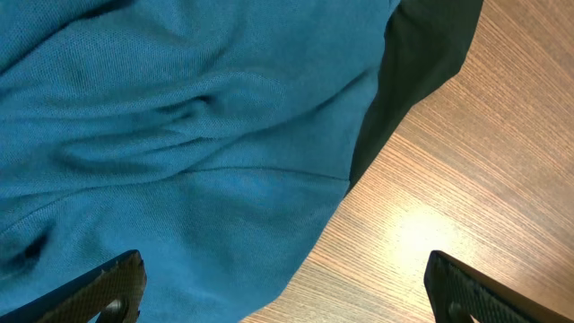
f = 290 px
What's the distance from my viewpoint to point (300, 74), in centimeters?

17.0 cm.

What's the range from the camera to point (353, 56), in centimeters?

18.5 cm.

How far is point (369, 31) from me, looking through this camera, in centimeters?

18.8 cm.

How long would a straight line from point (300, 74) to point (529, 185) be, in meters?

0.290 m.

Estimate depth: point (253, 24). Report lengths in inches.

7.1 in.

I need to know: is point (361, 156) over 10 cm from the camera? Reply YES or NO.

YES.

